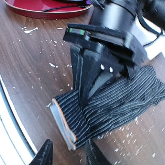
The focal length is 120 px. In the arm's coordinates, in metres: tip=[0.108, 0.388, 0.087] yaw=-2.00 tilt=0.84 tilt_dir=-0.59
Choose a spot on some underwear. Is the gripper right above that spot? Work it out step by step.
Underwear: at (117, 103)
Going straight down, the gripper lands at: (60, 139)
Gap right in the image ≈ 0.091 m
Gap up in the image ≈ 0.051 m
Image right, in the arm's axes = (cos(yaw), sin(yaw)) = (cos(-2.00), sin(-2.00)) = (-0.416, -0.909)
Image up, in the arm's axes = (-sin(yaw), cos(yaw)) = (0.909, -0.416)
Move = gap right * image right + gap up * image up = 0.091 * (-0.416, -0.909) + 0.051 * (0.909, -0.416) = (0.009, -0.104) m
New position = tip + move = (0.108, 0.388) + (0.009, -0.104) = (0.117, 0.284) m
Distance to move = sqrt(0.009^2 + (-0.104)^2) = 0.104 m
Lined up (within 0.02 m)? 0.104 >= 0.02, so no
